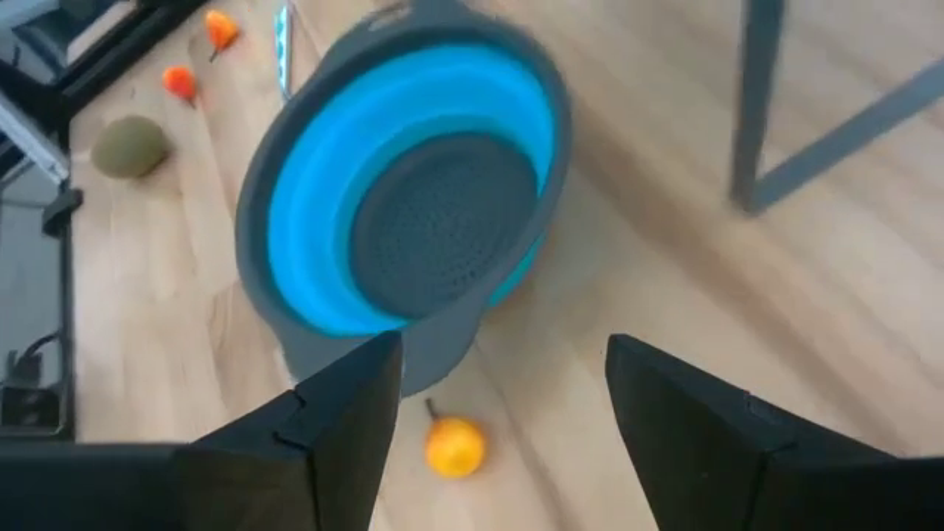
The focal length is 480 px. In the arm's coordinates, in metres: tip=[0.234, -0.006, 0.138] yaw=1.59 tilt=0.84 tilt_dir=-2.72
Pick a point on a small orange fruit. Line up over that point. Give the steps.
Small orange fruit: at (457, 437)
Where the gripper would land: (612, 416)
Offset right in the image: about -0.073 m
Offset up in the image: about -0.011 m
Image right, in the arm's axes = (cos(yaw), sin(yaw)) = (cos(1.59), sin(1.59)) = (-0.019, 1.000)
Image up, in the arm's axes = (-sin(yaw), cos(yaw)) = (-1.000, -0.019)
Move = offset right * image right + offset up * image up = -0.073 * (-0.019, 1.000) + (-0.011) * (-1.000, -0.019) = (0.012, -0.073) m
New position = tip + move = (0.234, -0.006) + (0.012, -0.073) = (0.246, -0.079) m
Length of the move = sqrt(0.012^2 + (-0.073)^2) = 0.074 m
Lined up before the move (within 0.02 m)? 0.074 >= 0.02, so no
